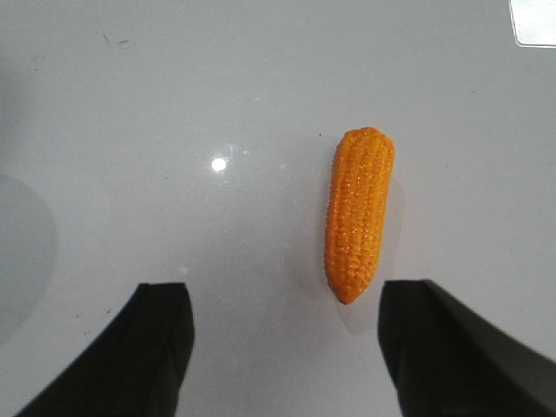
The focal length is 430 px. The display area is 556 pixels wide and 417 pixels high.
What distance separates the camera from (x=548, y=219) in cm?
33.2

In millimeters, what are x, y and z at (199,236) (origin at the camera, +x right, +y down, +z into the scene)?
(-61, 31, 346)

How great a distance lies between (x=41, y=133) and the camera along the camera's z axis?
1.321 ft

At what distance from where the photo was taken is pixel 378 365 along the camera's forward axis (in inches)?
11.60

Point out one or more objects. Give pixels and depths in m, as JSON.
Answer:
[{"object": "corn", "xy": [358, 212], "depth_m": 0.303}]

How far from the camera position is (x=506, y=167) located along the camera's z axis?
0.354 metres

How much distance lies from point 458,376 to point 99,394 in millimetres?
65

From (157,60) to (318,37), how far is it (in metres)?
0.163

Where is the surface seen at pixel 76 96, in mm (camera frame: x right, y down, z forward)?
(-193, -99, 420)

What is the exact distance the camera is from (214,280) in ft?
1.080

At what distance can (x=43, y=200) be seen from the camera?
0.371 meters

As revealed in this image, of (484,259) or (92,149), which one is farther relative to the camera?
(92,149)

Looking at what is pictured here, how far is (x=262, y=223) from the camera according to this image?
13.66 inches

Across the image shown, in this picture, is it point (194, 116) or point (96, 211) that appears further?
point (194, 116)

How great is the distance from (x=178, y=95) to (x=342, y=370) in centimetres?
28.3

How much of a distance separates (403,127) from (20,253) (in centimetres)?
33.8

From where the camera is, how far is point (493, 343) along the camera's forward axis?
0.082m

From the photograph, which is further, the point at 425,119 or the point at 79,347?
the point at 425,119
